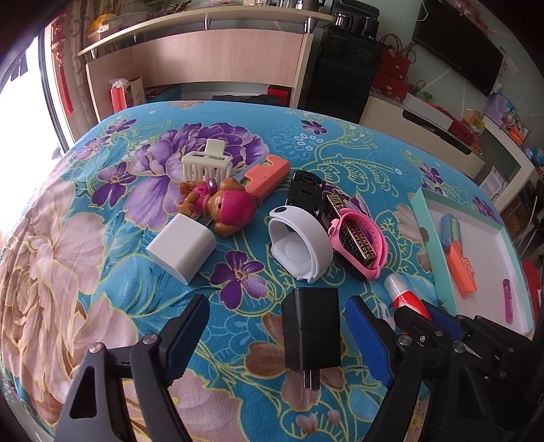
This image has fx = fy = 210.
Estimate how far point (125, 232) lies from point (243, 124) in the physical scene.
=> It's about 23.7 cm.
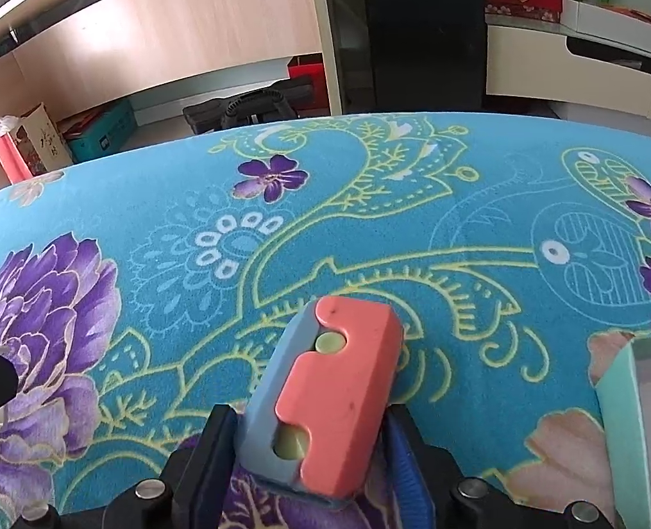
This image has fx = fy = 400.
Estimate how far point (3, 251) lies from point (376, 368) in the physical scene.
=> It's about 30.6 cm.
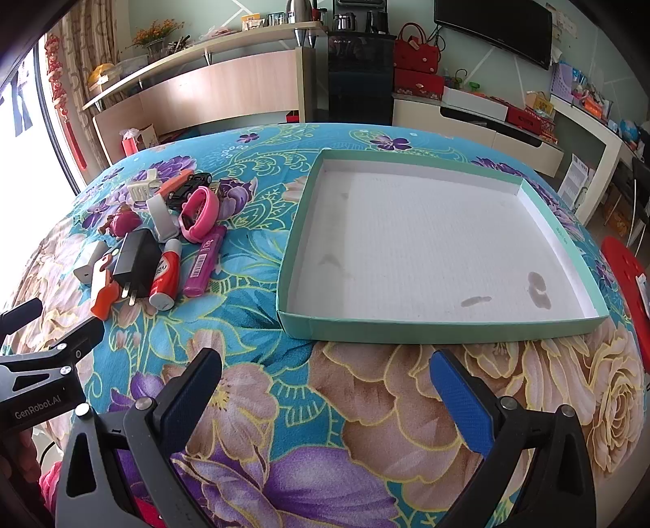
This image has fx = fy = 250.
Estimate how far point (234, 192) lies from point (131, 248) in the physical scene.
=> It's about 15.2 cm.
